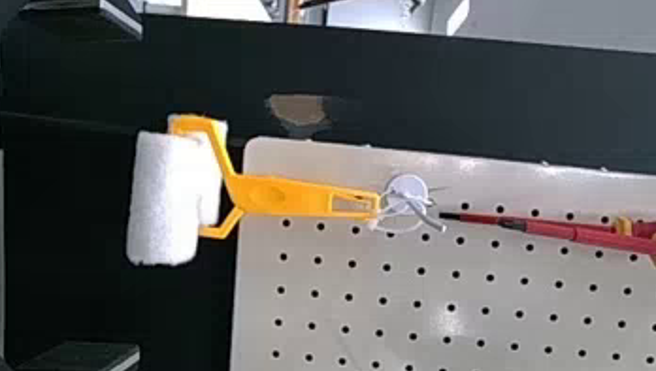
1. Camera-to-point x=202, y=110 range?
~371 mm
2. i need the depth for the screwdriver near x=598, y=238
~258 mm
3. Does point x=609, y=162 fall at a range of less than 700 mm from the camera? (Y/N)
Y
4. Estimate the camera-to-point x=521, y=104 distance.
~355 mm
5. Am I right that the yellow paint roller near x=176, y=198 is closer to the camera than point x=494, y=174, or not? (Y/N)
Y
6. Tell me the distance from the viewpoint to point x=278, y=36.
~364 mm
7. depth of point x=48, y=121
~377 mm
